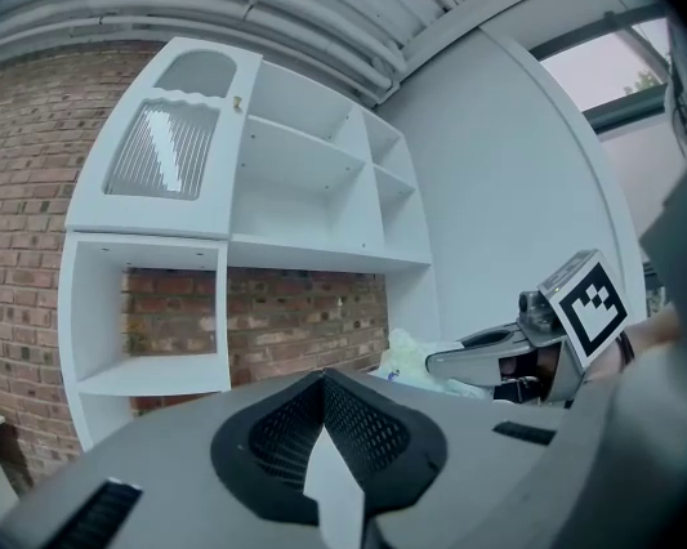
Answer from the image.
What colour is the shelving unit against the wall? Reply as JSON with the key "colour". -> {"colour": "white"}
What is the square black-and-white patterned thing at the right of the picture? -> A fiducial marker tag
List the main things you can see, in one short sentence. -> I can see a cabinet with shelves, a brick wall, ceiling pipes, a window, and a hand-held gripper with a square marker on it.
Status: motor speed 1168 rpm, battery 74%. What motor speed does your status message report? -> The reported motor speed is 1168 rpm.
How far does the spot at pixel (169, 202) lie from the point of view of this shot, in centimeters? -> Close to 24.1 cm.
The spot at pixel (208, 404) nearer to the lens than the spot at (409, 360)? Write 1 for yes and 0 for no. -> 1
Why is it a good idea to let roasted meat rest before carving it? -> Resting helps the meat hold on to its juices when it is cut.
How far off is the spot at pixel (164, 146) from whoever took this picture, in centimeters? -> Roughly 24.0 cm.
